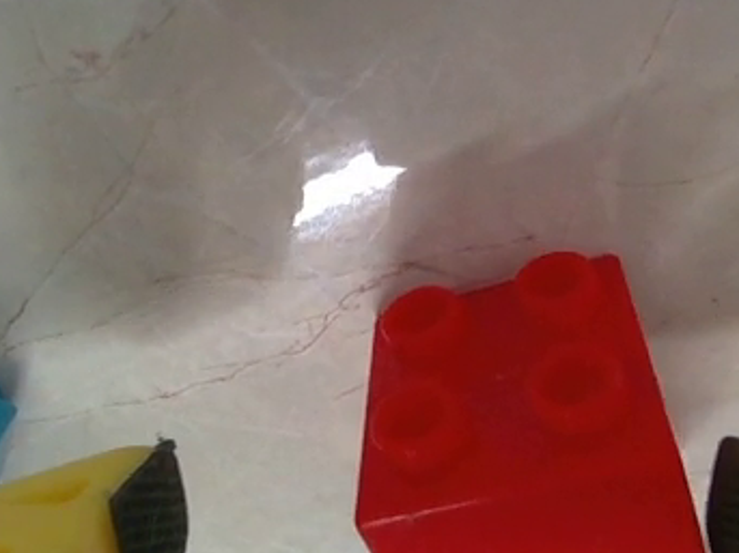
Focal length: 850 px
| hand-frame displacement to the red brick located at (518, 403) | Right by 0.7 centimeters, up by 1.4 centimeters, back by 0.2 centimeters. |
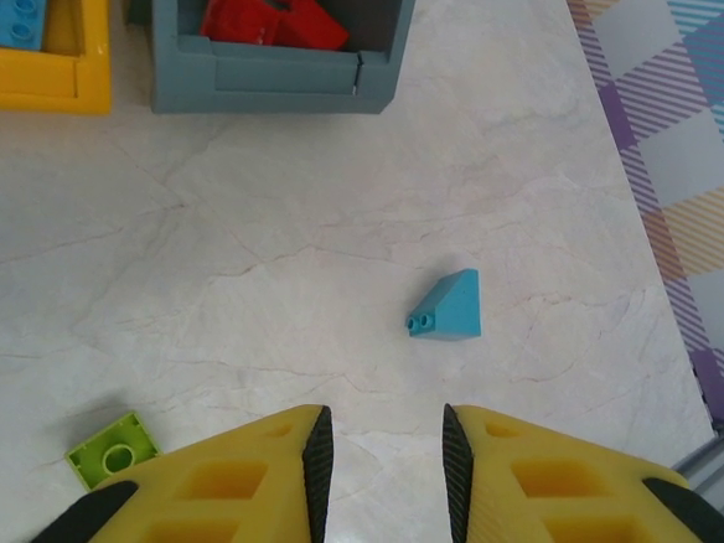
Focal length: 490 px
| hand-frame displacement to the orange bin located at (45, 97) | Left by 16.6 centimeters, up by 3.5 centimeters, forward by 17.5 centimeters. |
